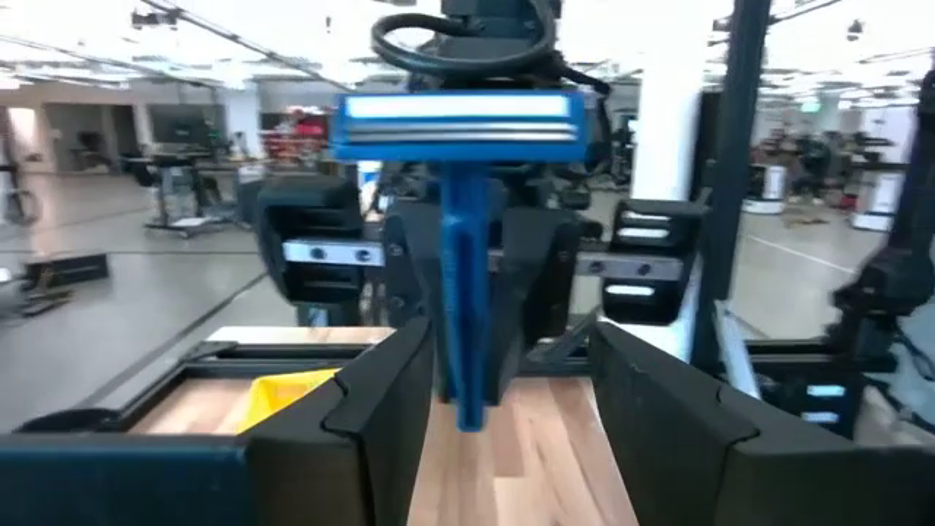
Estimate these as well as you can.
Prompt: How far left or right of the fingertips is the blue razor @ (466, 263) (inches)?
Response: left 0.4 in

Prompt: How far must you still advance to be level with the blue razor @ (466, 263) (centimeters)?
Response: 0.6 cm

